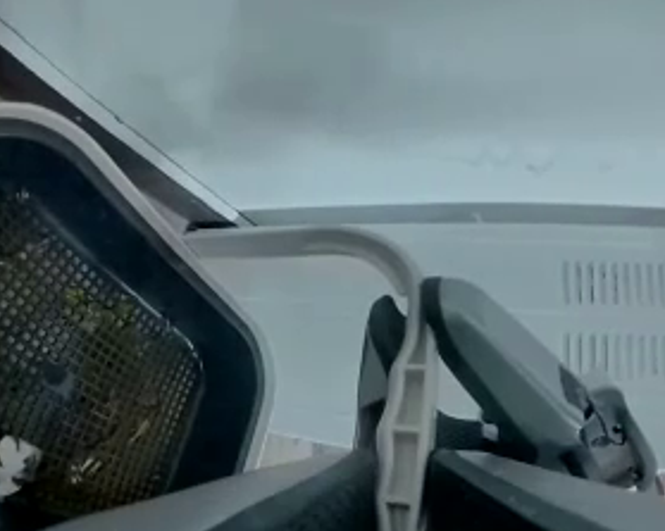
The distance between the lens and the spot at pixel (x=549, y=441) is 10.4cm.
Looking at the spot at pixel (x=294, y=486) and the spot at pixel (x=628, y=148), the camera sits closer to the spot at pixel (x=294, y=486).
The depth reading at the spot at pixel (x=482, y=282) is 36.3cm.
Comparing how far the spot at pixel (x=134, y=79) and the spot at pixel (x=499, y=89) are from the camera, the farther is the spot at pixel (x=134, y=79).
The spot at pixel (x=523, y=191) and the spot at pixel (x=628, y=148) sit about 12.1cm from each other.
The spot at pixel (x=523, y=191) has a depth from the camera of 35.3cm.
